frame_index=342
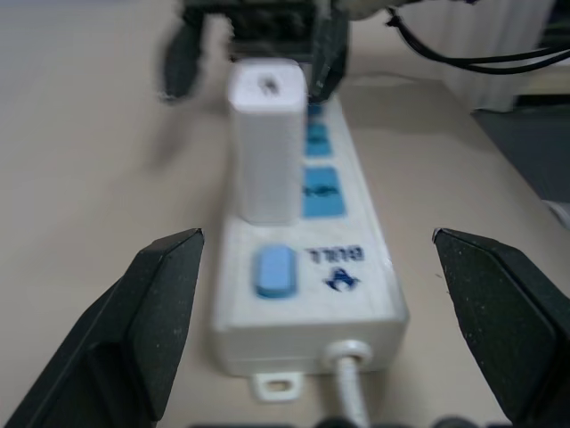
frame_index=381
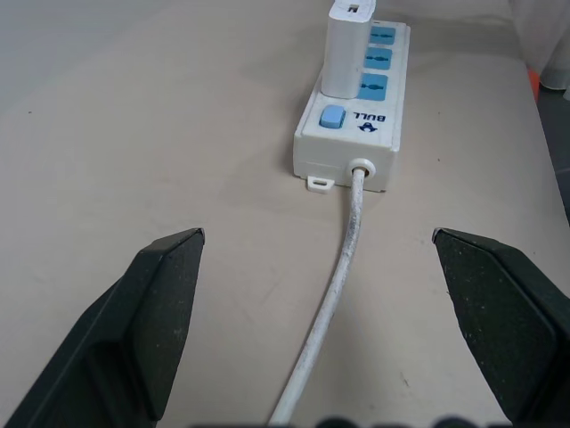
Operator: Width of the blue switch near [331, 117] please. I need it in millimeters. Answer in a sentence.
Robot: My estimate is 12 mm.
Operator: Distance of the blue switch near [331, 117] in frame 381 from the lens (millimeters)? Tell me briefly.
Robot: Approximately 186 mm.
